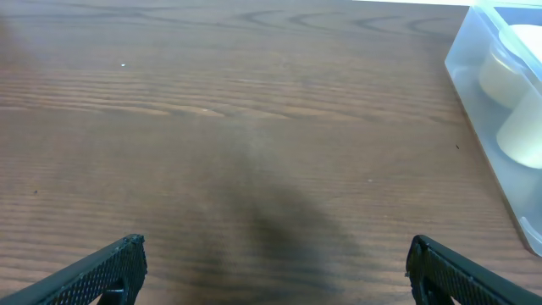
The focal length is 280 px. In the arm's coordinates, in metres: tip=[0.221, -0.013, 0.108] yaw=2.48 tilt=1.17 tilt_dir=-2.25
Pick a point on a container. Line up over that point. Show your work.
Container: pixel (494, 58)
Spot straight below the gripper: below the picture
Error right in the picture ≈ 0.231 m
Error up in the picture ≈ 0.223 m
Picture right, in the arm's axes = (cos(yaw), sin(yaw)) = (cos(2.48), sin(2.48)) = (-0.789, 0.614)
Picture up, in the arm's axes = (-sin(yaw), cos(yaw)) = (-0.614, -0.789)
Move = error right · picture right + error up · picture up = 0.231 · (-0.789, 0.614) + 0.223 · (-0.614, -0.789) = (-0.319, -0.034) m
Target = tip + move = (0.221, -0.013) + (-0.319, -0.034) = (-0.098, -0.047) m
Distance to move = √((-0.319)² + (-0.034)²) = 0.321 m
Lined up already (within 0.02 m)? 0.321 ≥ 0.02, so no
